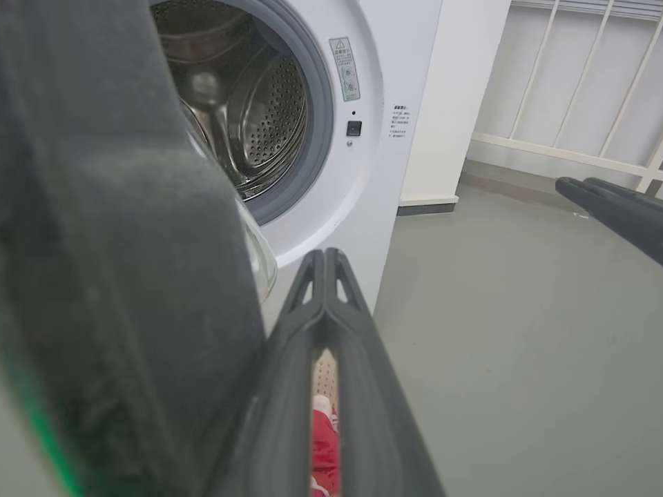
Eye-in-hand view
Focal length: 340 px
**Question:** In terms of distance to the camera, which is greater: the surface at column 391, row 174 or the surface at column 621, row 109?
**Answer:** surface at column 621, row 109

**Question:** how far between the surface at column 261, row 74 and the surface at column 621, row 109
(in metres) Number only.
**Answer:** 1.532

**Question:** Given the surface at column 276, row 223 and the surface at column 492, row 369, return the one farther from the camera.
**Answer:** surface at column 492, row 369

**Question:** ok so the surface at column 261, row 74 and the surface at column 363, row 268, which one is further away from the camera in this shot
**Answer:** surface at column 261, row 74

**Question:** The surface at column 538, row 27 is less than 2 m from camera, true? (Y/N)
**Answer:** Y

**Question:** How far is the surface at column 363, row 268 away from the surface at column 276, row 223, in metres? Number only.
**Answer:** 0.191

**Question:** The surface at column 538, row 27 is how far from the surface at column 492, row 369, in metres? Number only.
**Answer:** 1.489

